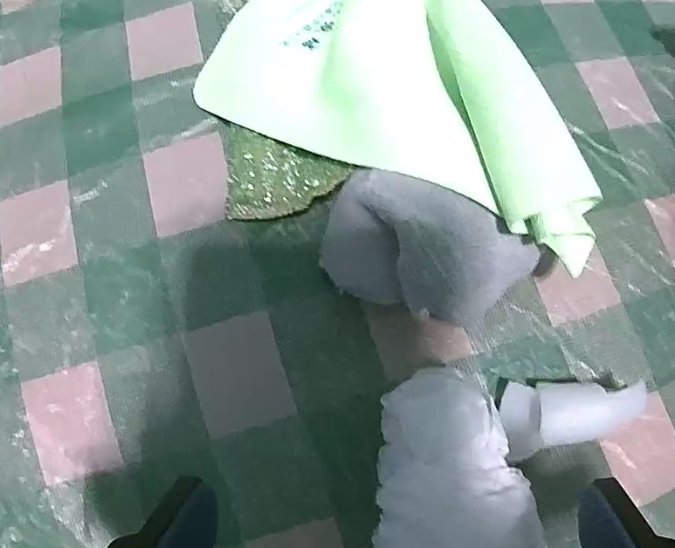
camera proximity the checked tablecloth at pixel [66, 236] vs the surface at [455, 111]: the surface at [455, 111]
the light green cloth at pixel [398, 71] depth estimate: 16cm
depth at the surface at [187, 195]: 18cm
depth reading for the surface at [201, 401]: 16cm
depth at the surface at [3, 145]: 18cm
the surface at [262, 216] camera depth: 18cm
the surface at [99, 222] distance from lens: 18cm
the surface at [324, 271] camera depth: 18cm
